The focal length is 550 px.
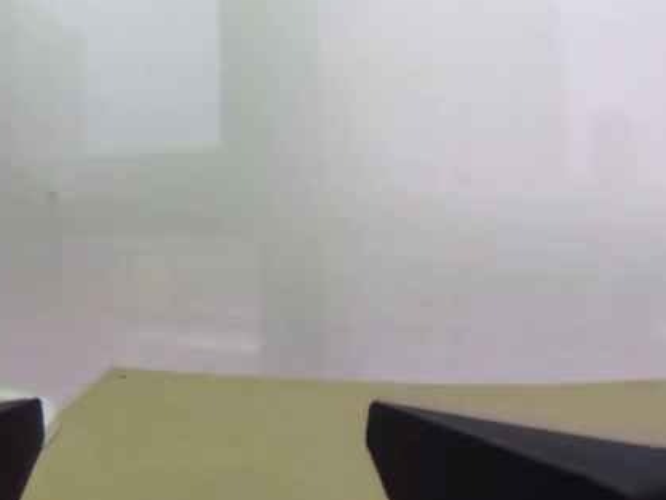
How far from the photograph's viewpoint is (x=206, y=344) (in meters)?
0.695

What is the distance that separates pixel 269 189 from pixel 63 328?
350 mm

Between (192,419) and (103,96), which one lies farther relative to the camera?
(103,96)

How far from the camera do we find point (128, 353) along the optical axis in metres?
0.699

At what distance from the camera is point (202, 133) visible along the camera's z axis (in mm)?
651

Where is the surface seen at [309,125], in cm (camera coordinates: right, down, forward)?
(-2.5, -14.9, 64.9)

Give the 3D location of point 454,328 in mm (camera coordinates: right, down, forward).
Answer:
(157, 96, 688)

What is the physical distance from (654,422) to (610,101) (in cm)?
41.5

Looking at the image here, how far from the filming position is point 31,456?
0.087 meters

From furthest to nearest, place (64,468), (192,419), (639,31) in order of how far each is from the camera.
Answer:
(639,31)
(192,419)
(64,468)

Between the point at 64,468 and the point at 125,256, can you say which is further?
the point at 125,256

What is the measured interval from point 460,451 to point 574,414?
0.410 m

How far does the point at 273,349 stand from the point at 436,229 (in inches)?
10.00

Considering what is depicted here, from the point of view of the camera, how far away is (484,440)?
0.247ft

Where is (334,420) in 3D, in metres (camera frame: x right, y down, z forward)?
(0.004, 0.130, 0.411)

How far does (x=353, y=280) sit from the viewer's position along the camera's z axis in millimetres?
679

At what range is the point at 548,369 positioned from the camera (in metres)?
0.694

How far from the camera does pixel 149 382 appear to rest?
1.495 feet

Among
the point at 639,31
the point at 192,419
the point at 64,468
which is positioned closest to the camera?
the point at 64,468

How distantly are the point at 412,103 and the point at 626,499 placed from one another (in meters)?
0.632

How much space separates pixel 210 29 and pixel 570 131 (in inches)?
18.41

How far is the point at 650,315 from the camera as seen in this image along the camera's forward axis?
2.236ft
